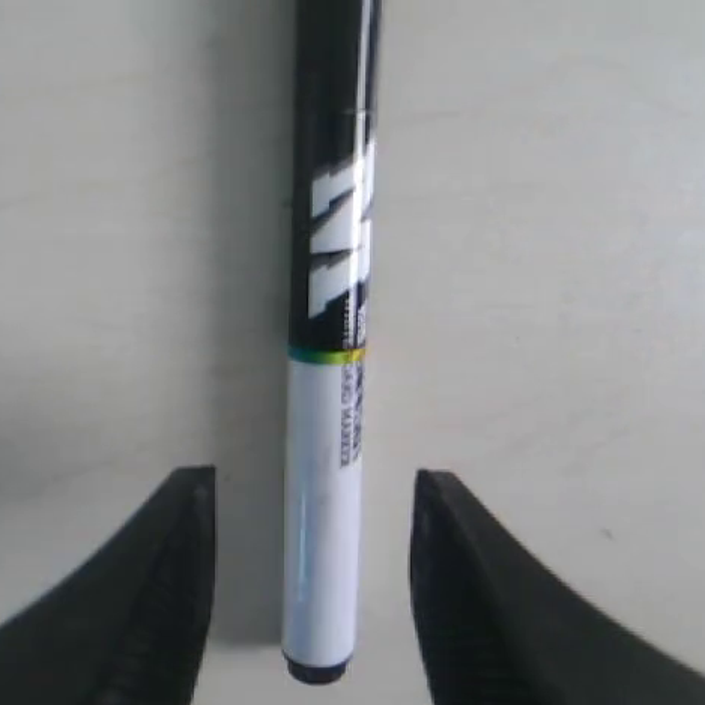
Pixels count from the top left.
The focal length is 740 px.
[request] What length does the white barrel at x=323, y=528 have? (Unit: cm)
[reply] 6.1 centimetres
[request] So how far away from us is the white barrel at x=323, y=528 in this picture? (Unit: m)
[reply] 0.140 metres
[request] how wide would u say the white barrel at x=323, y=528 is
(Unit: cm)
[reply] 1.4 centimetres
